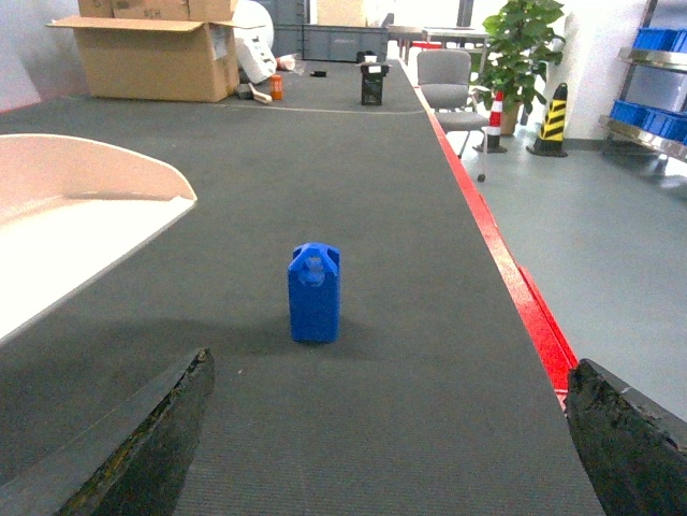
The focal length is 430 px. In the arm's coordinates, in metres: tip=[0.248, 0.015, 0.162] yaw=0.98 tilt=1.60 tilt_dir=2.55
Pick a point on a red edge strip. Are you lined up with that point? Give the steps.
Red edge strip: pixel (556, 355)
Where the gripper would land, going straight down: below the picture
Error right in the picture ~ 0.190 m
Error up in the picture ~ 0.255 m
Picture right, in the arm's axes = (cos(yaw), sin(yaw)) = (cos(0.98), sin(0.98)) = (0.557, 0.830)
Picture up, in the arm's axes = (-sin(yaw), cos(yaw)) = (-0.830, 0.557)
Move = error right * picture right + error up * picture up = 0.190 * (0.557, 0.830) + 0.255 * (-0.830, 0.557) = (-0.106, 0.300) m
New position = tip + move = (0.248, 0.015) + (-0.106, 0.300) = (0.142, 0.315) m
Distance to move = sqrt((-0.106)**2 + 0.300**2) = 0.318 m
Lined up (within 0.02 m)? 0.318 >= 0.02, so no
